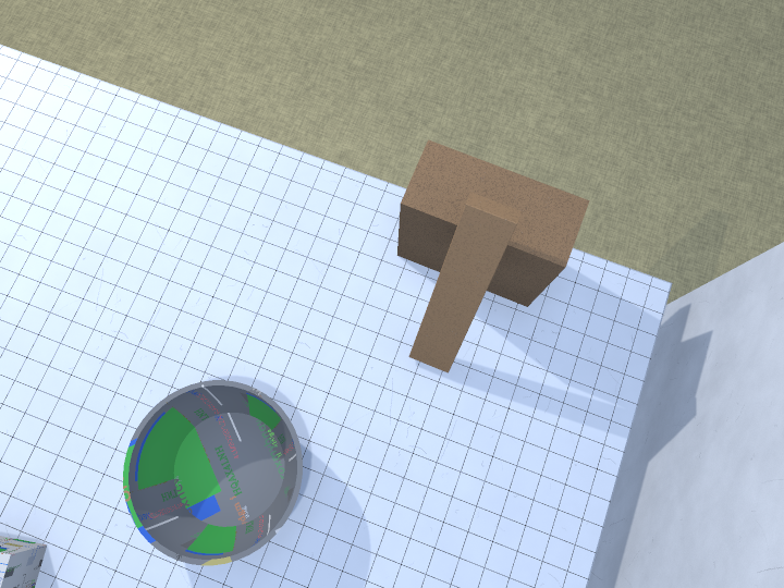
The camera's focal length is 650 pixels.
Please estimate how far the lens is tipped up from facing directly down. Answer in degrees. 14°
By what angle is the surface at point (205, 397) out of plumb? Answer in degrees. 18°
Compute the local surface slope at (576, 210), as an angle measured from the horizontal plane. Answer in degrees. 0°
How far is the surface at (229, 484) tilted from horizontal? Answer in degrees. 0°
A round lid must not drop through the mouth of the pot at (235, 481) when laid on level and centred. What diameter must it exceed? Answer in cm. 13.8 cm
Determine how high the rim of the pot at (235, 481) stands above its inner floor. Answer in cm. 5.8 cm
